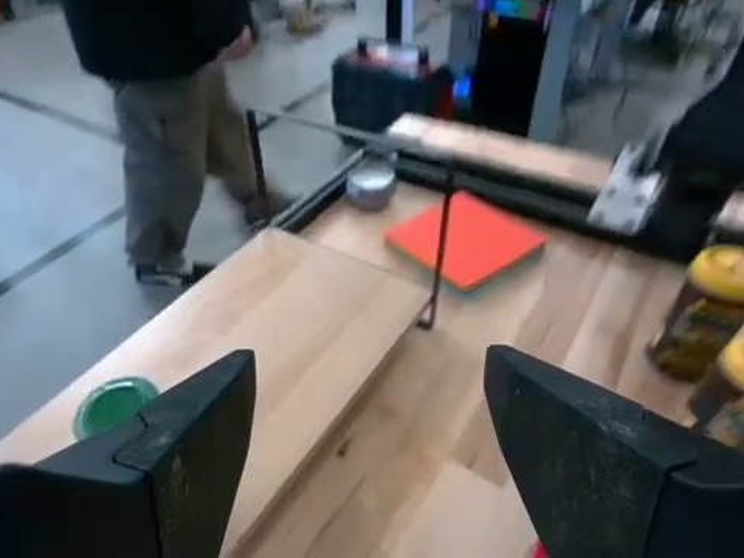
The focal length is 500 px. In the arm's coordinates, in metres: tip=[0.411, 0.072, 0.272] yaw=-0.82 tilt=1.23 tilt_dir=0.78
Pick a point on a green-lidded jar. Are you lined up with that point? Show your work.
Green-lidded jar: pixel (118, 400)
Spot straight below the gripper: below the picture
Error right in the picture ~ -0.125 m
Error up in the picture ~ 0.089 m
Picture right, in the arm's axes = (cos(yaw), sin(yaw)) = (cos(-0.82), sin(-0.82)) = (0.682, -0.731)
Picture up, in the arm's axes = (-sin(yaw), cos(yaw)) = (0.731, 0.682)
Move = error right * picture right + error up * picture up = -0.125 * (0.682, -0.731) + 0.089 * (0.731, 0.682) = (-0.020, 0.152) m
Target = tip + move = (0.411, 0.072) + (-0.020, 0.152) = (0.391, 0.224) m
Length of the move = sqrt((-0.020)**2 + 0.152**2) = 0.153 m
Lined up (within 0.02 m)? 0.153 >= 0.02, so no
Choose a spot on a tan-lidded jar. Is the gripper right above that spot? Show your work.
Tan-lidded jar: pixel (730, 281)
Spot straight below the gripper: below the picture
Error right in the picture ~ 0.272 m
Error up in the picture ~ 0.203 m
Picture right, in the arm's axes = (cos(yaw), sin(yaw)) = (cos(-0.82), sin(-0.82)) = (0.682, -0.731)
Picture up, in the arm's axes = (-sin(yaw), cos(yaw)) = (0.731, 0.682)
Move = error right * picture right + error up * picture up = 0.272 * (0.682, -0.731) + 0.203 * (0.731, 0.682) = (0.334, -0.060) m
Target = tip + move = (0.411, 0.072) + (0.334, -0.060) = (0.745, 0.012) m
Length of the move = sqrt(0.334**2 + (-0.060)**2) = 0.339 m
Lined up (within 0.02 m)? 0.339 >= 0.02, so no
